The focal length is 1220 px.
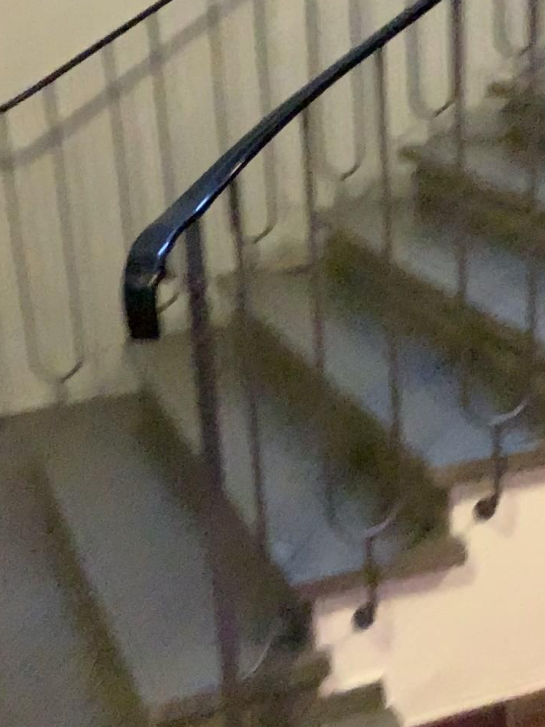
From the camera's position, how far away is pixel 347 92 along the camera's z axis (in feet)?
12.8

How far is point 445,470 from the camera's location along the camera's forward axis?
2.31 metres

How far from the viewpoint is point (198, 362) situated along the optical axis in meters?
2.38

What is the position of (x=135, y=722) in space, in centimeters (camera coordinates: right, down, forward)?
(-26, 68, 237)

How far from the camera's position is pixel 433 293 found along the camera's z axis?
9.79 ft

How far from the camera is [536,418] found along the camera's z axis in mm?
2374

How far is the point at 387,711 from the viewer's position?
2.37 metres

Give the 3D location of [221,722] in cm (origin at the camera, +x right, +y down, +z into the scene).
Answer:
(-9, 62, 215)

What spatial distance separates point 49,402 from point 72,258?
47 centimetres

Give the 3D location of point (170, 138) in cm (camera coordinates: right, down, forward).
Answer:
(-32, -70, 382)

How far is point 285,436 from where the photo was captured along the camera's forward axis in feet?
9.40

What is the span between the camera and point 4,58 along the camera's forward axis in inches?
143

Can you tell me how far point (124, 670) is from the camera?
2.41 meters

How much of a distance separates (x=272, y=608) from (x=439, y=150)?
2.07 metres
